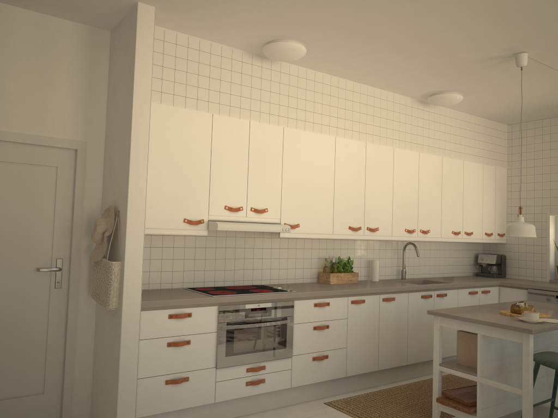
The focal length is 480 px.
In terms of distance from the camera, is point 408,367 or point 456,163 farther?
point 456,163

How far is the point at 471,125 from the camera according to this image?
5.80 meters

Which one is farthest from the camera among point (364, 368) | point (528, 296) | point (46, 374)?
point (528, 296)

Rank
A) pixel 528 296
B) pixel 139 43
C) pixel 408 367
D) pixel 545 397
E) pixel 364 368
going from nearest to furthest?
pixel 139 43 → pixel 545 397 → pixel 364 368 → pixel 408 367 → pixel 528 296

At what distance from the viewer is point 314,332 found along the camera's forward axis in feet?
13.3

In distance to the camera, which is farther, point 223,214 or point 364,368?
point 364,368

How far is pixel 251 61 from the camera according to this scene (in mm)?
4017

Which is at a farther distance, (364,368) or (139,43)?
(364,368)

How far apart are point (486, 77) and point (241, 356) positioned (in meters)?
3.29

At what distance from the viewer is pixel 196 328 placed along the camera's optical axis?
3.42 metres

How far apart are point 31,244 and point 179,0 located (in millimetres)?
1945

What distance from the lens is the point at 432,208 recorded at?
5.33m

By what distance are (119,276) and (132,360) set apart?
21.6 inches

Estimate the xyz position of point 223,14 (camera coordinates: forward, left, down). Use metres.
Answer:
(3.33, 0.38, -1.31)

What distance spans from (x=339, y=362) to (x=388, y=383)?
2.49 feet

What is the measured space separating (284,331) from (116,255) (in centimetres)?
145

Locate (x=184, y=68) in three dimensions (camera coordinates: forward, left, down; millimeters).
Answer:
(3667, 717, -1042)

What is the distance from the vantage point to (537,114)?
5.69 m

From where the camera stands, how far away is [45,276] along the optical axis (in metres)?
3.41

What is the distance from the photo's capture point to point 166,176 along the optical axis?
3555mm

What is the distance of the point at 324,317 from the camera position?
410 cm

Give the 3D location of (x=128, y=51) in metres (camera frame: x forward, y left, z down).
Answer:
(3.29, 1.03, -1.05)

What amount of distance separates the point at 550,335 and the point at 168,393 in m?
3.03
